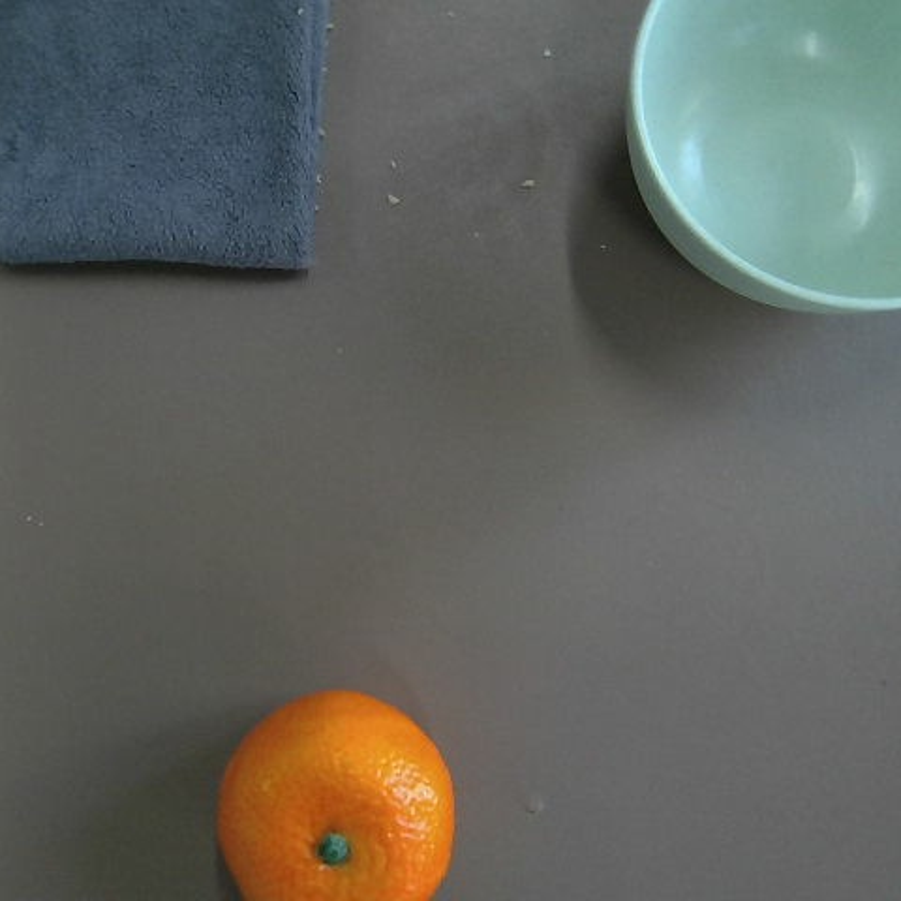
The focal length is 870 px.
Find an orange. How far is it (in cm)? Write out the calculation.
Pixel: (335, 789)
Edges: (220, 795), (453, 795)
Apparent size = 453 - 220 = 233 px
True size ≈ 6.9 cm
Depth = focal length × true size / apparent size = 870 × 6.9 / 233 = 25.8 cm
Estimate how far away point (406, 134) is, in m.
0.322
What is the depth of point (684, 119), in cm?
30.7
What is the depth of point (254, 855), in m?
0.247
